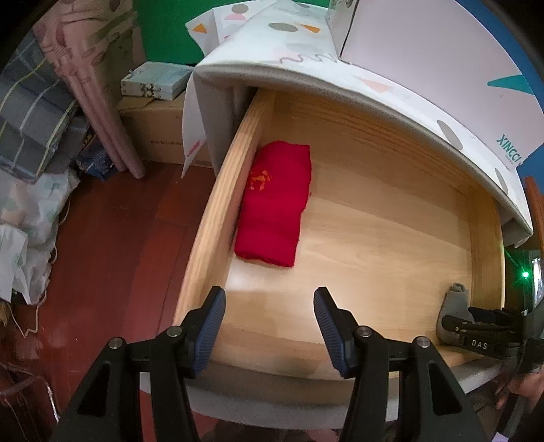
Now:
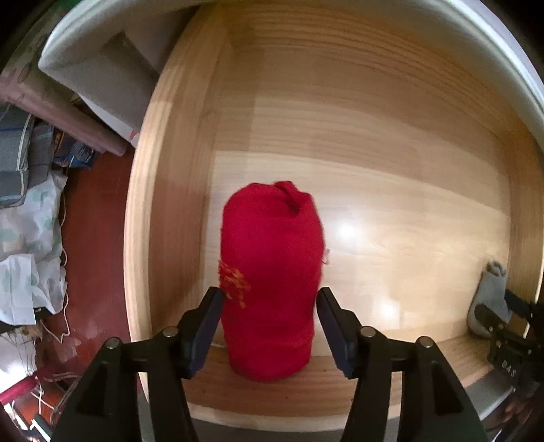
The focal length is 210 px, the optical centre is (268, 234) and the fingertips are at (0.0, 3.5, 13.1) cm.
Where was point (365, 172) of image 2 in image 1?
[352, 210]
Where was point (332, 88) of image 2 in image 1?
[336, 154]
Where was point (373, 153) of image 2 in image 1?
[359, 199]
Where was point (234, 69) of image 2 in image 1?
[272, 127]
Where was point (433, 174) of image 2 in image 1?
[403, 217]
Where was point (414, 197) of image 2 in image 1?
[387, 230]
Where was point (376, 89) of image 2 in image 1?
[366, 158]
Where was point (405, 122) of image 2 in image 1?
[384, 182]
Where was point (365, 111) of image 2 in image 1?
[357, 172]
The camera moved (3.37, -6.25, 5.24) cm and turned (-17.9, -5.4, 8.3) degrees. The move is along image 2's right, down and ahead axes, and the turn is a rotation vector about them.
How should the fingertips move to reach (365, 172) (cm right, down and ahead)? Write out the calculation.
In image 1: (352, 210)
Lens distortion: noticeable, but triangulation still works here
Corrected for the turn = (352, 210) rotated by (17.9, 5.4, -8.3) degrees = (376, 120)
Shift in y = 120 − 172 = -52 px
Pixels from centre = 120 − 234 = -114 px
Depth = (focal length × move down − pixels from centre × move ahead) ÷ shift = (210 × (-6.25) − (-114) × 5.24) ÷ (-52) = (-1312.5 − (-597.36)) ÷ (-52) = -715.14 ÷ (-52) = 13.8 cm
Right of the camera ≈ 7.2 cm
Down from the camera ≈ -4.5 cm
Offset = (right, down, depth) − fingertips = (7.2, -4.5, 13.8) − (0.0, 3.5, 13.1) = (7.2, -8.0, 0.7) cm
Would the fingertips close on that exact spot? no
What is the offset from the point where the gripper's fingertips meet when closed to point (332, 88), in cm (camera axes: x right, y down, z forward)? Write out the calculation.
In image 1: (336, 154)
Lens distortion: too large to triangulate
Estimated depth ≈ 14.3 cm
Right of the camera ≈ 5.5 cm
Down from the camera ≈ -12.5 cm
Offset = (right, down, depth) − fingertips = (5.5, -12.5, 14.3) − (0.0, 3.5, 13.1) = (5.5, -16.0, 1.2) cm
Would the fingertips close on that exact spot? no
